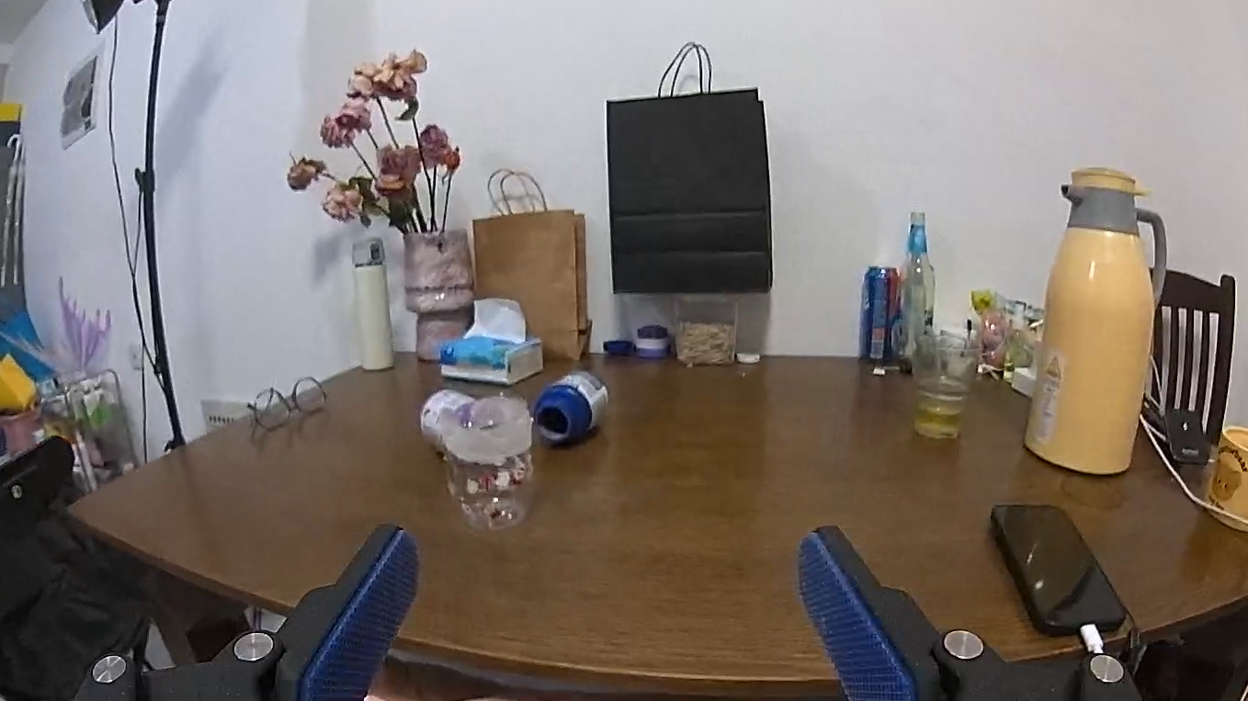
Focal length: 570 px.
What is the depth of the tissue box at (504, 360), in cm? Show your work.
Physical span ≈ 16.3 cm
Edges: (440, 357), (543, 362)
Span in the image = √((543 - 440)² + (362 - 357)²) = 103 px
Depth = focal length × physical span / span in the image = 570 × 16.3 / 103 = 90.2 cm
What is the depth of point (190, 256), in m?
1.225
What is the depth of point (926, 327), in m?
0.874
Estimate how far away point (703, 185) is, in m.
0.829
